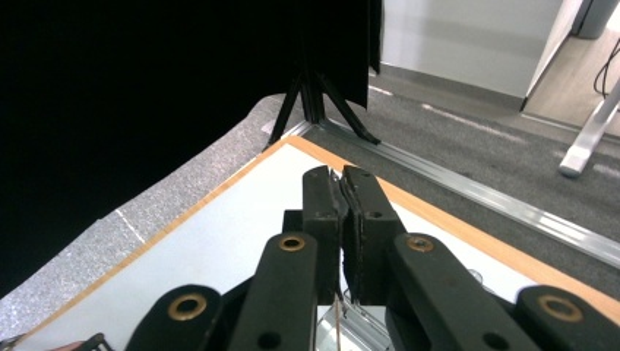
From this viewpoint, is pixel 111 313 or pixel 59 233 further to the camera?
pixel 59 233

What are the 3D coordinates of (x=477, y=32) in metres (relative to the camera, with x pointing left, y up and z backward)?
(-0.740, 0.627, -1.390)

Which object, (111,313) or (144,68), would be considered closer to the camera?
(111,313)

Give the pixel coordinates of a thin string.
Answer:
[338,323]

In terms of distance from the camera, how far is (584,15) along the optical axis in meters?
1.66

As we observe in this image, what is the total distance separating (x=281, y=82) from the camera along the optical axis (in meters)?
1.58

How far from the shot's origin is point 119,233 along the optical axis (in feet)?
4.48

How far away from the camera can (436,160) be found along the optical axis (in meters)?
1.36

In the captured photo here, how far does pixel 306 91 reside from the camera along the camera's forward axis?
5.129ft

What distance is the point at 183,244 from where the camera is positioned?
1.493ft

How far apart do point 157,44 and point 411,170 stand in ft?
3.47

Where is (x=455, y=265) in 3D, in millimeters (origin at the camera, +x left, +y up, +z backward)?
(-29, -18, -63)

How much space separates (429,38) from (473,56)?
0.23 meters

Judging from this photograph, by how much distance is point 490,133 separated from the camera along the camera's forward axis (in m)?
1.42

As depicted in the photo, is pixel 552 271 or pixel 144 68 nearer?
pixel 552 271

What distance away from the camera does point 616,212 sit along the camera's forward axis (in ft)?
3.55

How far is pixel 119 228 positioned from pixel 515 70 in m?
1.86

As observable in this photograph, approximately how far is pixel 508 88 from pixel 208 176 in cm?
145.4
